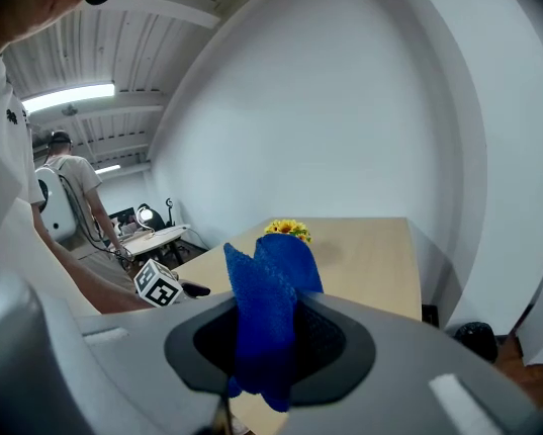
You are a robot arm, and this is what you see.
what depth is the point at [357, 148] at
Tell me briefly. Looking through the camera, the point at [357, 148] is about 71.5cm away.
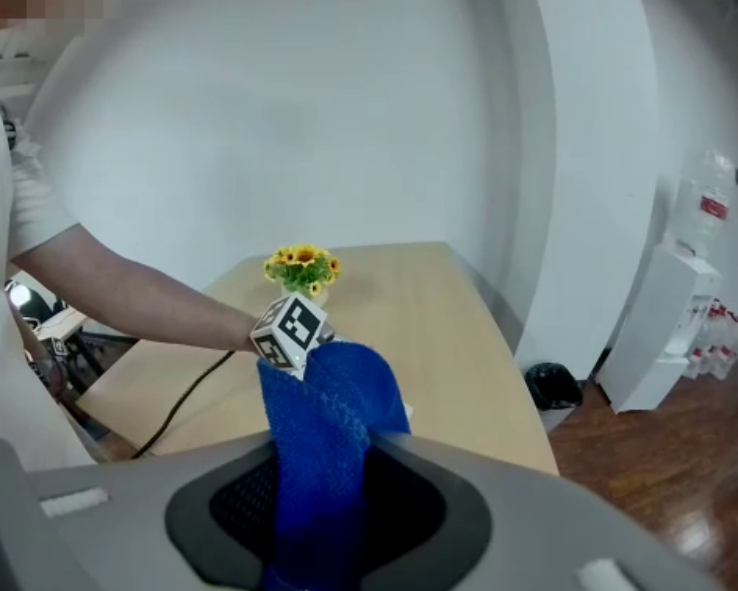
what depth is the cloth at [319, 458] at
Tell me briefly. Looking through the camera, the cloth at [319, 458] is about 7.5cm away.
